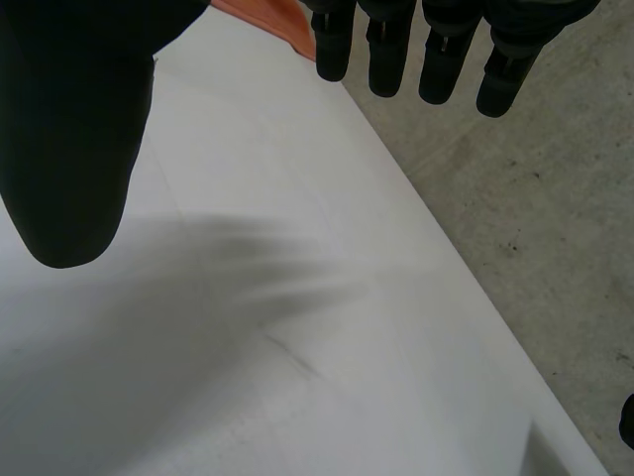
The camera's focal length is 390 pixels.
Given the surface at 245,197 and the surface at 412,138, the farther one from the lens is the surface at 412,138.
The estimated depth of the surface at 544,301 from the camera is 23.3 inches.
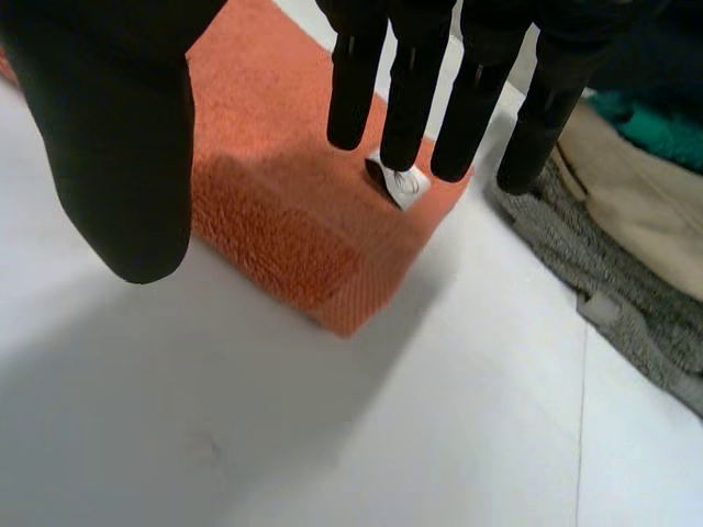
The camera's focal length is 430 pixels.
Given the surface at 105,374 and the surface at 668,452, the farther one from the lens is the surface at 668,452.
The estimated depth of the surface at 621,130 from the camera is 8.8 inches.
